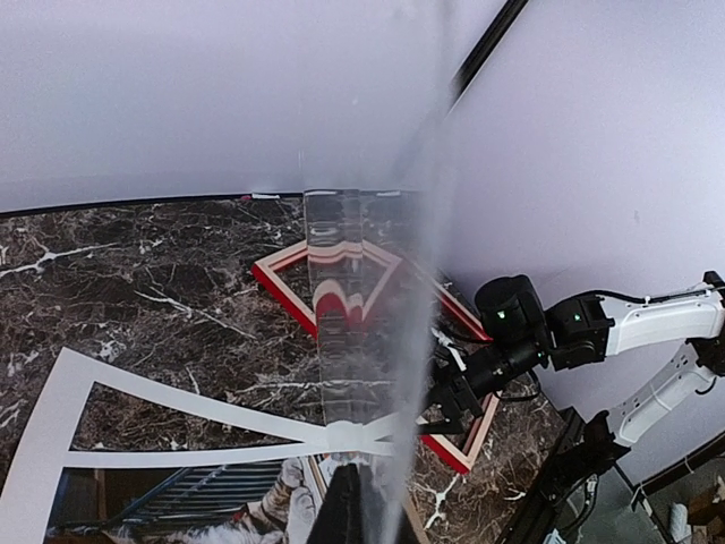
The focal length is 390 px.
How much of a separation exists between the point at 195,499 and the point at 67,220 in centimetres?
41.2

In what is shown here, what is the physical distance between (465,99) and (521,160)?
0.695ft

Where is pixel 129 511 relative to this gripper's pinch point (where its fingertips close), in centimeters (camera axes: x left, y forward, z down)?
(20.7, 17.5, 16.4)

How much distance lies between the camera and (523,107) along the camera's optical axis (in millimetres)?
760

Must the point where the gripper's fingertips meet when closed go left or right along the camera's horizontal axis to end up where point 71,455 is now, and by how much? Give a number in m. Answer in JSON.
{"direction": "left", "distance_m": 0.268}

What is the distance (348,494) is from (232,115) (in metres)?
0.608

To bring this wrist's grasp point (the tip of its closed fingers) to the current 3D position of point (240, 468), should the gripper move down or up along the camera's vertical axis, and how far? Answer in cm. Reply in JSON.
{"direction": "down", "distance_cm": 14.9}

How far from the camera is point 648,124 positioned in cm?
57.7

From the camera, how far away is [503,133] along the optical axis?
31.70 inches

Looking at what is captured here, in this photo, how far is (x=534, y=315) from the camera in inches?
16.00

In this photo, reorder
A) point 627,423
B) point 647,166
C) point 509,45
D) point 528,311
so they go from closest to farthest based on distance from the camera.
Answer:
point 528,311 < point 627,423 < point 647,166 < point 509,45

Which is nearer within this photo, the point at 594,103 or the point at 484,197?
the point at 594,103

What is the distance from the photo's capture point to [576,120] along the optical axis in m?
0.685

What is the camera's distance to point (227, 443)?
1.232ft

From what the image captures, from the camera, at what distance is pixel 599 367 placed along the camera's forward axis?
28.47 inches

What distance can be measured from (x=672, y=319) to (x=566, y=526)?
402 mm

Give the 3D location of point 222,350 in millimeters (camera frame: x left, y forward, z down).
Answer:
(161, 455, 96)

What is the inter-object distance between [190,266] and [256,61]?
1.050 ft

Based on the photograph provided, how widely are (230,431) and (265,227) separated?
1.244 ft

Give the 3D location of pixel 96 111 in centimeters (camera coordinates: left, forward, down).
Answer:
(34.1, 40.9, -21.5)

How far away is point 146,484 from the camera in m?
0.295

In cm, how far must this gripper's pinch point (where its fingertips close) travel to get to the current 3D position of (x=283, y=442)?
35.3

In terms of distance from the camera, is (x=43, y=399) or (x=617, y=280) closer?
(x=43, y=399)

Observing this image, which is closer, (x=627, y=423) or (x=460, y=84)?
(x=627, y=423)

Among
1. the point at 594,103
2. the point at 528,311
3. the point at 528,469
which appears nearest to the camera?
the point at 528,311

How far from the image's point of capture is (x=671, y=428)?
0.602 m

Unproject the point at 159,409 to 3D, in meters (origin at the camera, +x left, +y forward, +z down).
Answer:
(0.205, 0.360, 0.145)
